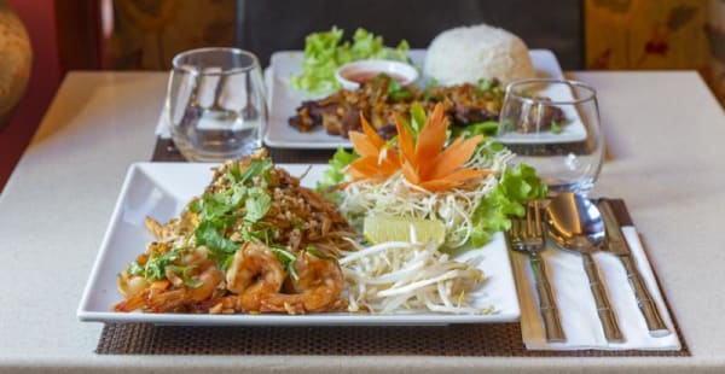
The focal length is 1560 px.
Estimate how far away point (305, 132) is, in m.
1.368
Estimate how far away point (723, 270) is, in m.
1.129
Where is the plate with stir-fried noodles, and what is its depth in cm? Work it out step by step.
Position in the image: (278, 257)
Endpoints: (104, 239), (514, 286)
Apparent size = √((514 − 104)² + (286 − 239)²) = 413 px
Actual size ≈ 27.8 cm
Depth = focal length × actual size / apparent size = 1560 × 27.8 / 413 = 105.0 cm
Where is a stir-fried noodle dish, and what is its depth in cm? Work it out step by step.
Position in the image: (328, 232)
Endpoints: (121, 279), (541, 188)
Apparent size = √((541 − 121)² + (279 − 188)²) = 430 px
Actual size ≈ 30.1 cm
Depth = focal length × actual size / apparent size = 1560 × 30.1 / 430 = 109.2 cm
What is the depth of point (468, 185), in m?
1.176
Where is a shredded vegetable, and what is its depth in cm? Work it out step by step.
Position in the image: (424, 199)
Endpoints: (338, 208), (496, 186)
Apparent size = √((496 − 338)² + (208 − 186)²) = 160 px
Actual size ≈ 11.8 cm
Depth = focal length × actual size / apparent size = 1560 × 11.8 / 160 = 115.0 cm
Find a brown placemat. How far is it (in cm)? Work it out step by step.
Position in the image: (337, 333)
Endpoints: (110, 323), (680, 333)
Apparent size = √((680 − 110)² + (333 − 323)²) = 570 px
Actual size ≈ 37.6 cm
Depth = focal length × actual size / apparent size = 1560 × 37.6 / 570 = 102.9 cm
